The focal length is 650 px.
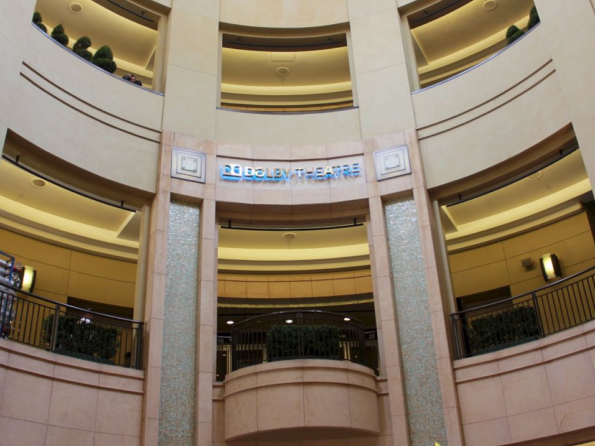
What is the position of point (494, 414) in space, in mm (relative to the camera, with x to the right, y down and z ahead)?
(3406, 3313, 11119)

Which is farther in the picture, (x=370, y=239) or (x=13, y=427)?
(x=370, y=239)

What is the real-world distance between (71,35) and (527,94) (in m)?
11.2

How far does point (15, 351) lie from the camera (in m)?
9.90

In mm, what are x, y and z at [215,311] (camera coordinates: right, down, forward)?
(-1611, 1741, 12753)

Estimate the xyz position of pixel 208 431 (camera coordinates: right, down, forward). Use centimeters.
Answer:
(-157, 369, 1148)

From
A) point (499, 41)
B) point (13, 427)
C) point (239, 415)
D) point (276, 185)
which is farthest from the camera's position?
point (499, 41)

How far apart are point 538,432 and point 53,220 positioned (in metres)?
12.1

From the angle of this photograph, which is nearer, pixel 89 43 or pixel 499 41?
pixel 89 43

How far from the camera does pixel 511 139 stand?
498 inches

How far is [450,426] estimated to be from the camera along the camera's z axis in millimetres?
11288

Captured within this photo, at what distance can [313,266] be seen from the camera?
58.9ft

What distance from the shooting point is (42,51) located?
483 inches

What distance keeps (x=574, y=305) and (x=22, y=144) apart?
11.4 metres

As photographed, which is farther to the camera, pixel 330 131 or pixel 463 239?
pixel 463 239

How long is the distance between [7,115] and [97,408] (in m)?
5.14

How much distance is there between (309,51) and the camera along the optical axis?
56.6 ft

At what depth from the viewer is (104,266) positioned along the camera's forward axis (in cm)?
1715

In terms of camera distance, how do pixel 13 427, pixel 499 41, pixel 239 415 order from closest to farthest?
1. pixel 13 427
2. pixel 239 415
3. pixel 499 41

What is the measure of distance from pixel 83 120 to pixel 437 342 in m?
8.05

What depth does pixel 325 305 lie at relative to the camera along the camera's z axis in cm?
1784

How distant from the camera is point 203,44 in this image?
589 inches

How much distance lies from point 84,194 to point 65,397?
422 centimetres
